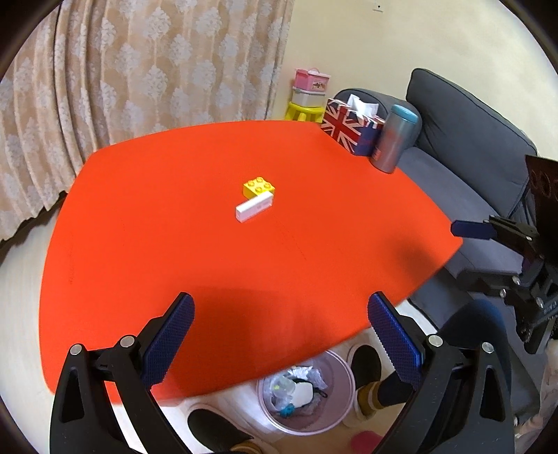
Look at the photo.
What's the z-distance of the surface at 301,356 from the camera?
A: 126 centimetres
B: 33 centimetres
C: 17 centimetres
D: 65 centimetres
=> C
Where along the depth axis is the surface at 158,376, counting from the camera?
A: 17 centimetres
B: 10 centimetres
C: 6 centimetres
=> C
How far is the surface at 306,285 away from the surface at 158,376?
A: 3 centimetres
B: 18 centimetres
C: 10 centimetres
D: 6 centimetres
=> B
